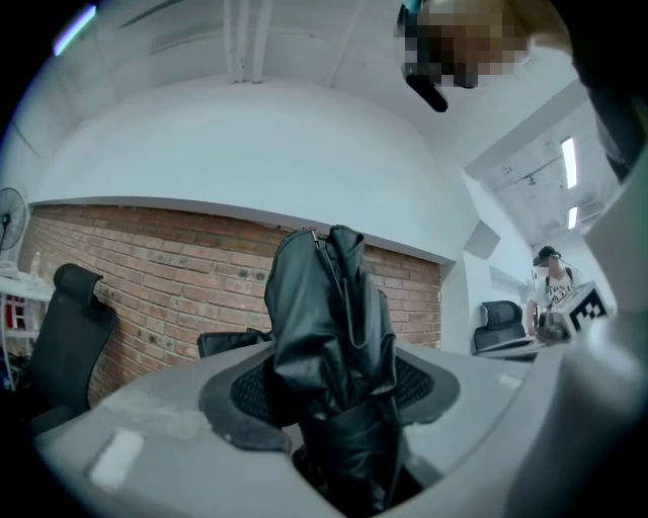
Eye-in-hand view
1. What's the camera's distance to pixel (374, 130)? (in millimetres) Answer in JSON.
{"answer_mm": 860}
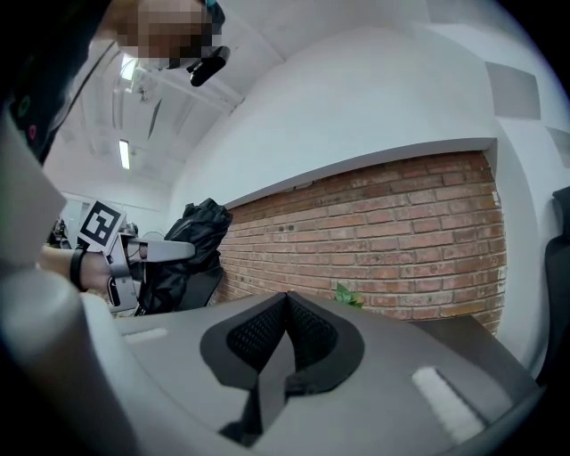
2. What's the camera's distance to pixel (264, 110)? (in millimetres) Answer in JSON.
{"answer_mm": 852}
